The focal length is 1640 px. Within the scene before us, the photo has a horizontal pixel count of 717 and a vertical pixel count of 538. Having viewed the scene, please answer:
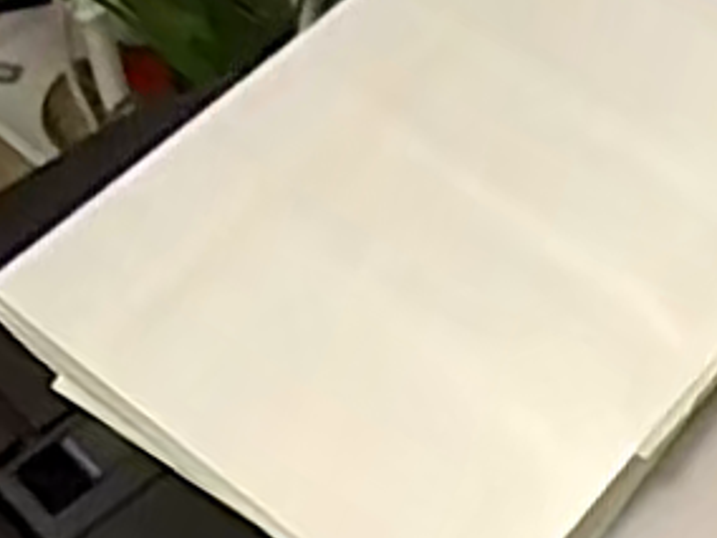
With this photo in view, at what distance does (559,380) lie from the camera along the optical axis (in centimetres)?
57.5

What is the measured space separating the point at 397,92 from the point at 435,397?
122 millimetres

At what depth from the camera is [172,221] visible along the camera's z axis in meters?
0.599

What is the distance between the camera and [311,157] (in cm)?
60.6

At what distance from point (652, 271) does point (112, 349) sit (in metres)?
0.193

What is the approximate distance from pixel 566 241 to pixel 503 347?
4.8 cm

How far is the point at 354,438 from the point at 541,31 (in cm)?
18.1

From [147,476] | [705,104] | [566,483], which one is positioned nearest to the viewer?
[566,483]

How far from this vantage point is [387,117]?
0.612 m

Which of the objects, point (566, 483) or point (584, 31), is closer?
point (566, 483)

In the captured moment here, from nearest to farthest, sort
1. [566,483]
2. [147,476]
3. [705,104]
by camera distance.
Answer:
[566,483] → [705,104] → [147,476]

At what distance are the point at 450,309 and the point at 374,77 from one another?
3.89 inches

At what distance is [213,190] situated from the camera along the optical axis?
0.603 metres

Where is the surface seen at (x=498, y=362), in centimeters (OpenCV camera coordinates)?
(4.9, 3.3, 57.7)

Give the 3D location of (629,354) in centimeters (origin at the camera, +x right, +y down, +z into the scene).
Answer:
(9.7, 3.1, 57.9)

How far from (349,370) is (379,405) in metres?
0.017

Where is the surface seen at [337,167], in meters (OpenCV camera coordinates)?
(-0.008, -0.037, 0.604)

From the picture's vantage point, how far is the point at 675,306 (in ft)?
1.922

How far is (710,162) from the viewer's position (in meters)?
0.610

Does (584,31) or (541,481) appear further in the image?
(584,31)

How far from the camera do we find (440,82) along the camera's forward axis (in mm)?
622

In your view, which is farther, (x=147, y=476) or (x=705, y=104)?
(x=147, y=476)

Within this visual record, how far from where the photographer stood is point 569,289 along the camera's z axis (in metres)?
0.590
